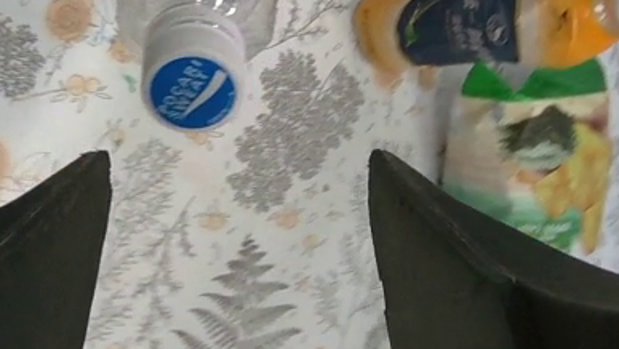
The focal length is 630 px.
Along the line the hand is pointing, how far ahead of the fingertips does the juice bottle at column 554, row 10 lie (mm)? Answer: 159
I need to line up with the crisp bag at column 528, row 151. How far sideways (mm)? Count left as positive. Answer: -198
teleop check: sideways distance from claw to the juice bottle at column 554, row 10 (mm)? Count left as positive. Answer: -163
